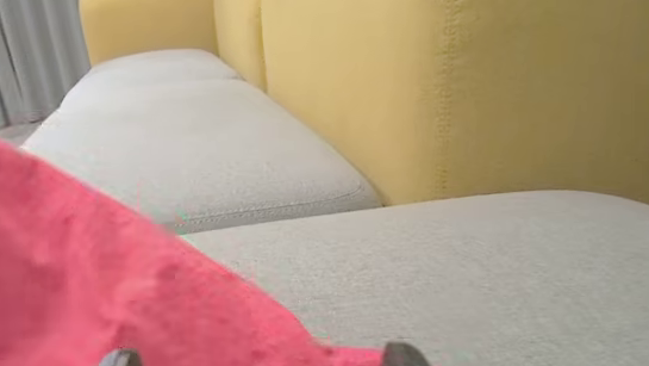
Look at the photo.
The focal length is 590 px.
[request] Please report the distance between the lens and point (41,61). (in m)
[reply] 3.508
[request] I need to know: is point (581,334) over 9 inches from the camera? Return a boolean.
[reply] true
